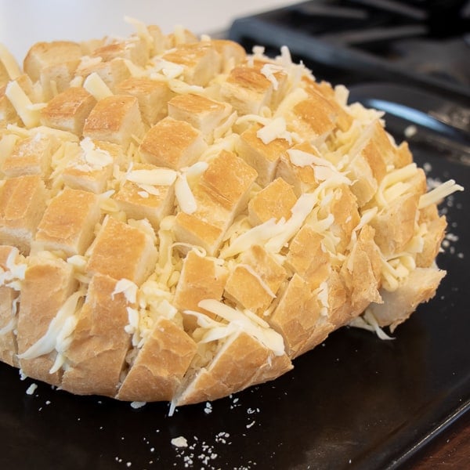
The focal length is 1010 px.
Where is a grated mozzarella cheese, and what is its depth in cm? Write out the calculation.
Pixel: (22, 104)
Opposite edges: (9, 82), (35, 125)
Apparent span = sqrt((35 - 9)^2 + (125 - 82)^2) = 50 px
Physical span ≈ 2.5 cm
Depth = focal length * physical span / apparent span = 1010 * 2.5 / 50 = 50.5 cm
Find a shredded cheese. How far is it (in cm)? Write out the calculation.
Pixel: (245, 324)
Opposite edges: (201, 300), (283, 347)
Apparent span = sqrt((283 - 201)^2 + (347 - 300)^2) = 95 px
Physical span ≈ 4.2 cm
Depth = focal length * physical span / apparent span = 1010 * 4.2 / 95 = 44.7 cm
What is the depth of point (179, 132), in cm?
47.6
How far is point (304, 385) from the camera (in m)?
0.48
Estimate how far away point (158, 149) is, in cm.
47.0
